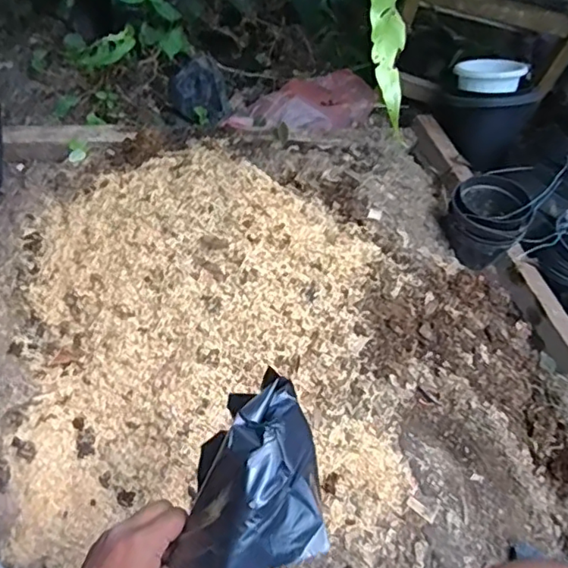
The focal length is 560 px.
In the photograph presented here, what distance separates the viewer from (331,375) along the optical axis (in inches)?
35.41

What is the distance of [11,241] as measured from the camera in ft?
2.958

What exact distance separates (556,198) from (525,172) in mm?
93

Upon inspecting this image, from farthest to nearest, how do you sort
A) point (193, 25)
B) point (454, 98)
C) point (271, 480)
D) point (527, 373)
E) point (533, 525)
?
1. point (193, 25)
2. point (454, 98)
3. point (527, 373)
4. point (533, 525)
5. point (271, 480)

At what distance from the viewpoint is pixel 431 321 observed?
103.5 centimetres

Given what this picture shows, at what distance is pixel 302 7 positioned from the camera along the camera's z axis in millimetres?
1560

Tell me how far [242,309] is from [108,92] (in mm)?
736

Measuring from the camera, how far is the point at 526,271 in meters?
1.129

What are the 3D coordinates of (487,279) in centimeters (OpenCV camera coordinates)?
(41.8, -0.9, 115.8)

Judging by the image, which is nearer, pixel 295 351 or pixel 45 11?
pixel 295 351

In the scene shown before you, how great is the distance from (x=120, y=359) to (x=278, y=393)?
0.433 meters

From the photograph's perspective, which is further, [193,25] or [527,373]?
[193,25]

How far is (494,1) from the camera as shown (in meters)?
1.184

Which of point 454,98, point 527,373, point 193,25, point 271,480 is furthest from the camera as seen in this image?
point 193,25

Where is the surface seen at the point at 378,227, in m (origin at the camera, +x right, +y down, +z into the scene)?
(0.176, -0.105, 1.040)

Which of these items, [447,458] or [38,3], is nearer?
[447,458]

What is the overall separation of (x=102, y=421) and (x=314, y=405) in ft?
1.049

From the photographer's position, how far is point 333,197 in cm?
108.2

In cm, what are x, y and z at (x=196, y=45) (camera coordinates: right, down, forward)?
(-23.1, -63.0, 146.4)

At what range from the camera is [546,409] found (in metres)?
0.999

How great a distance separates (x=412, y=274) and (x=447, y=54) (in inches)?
24.82

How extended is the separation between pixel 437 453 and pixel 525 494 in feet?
0.494

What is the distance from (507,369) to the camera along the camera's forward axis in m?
1.065
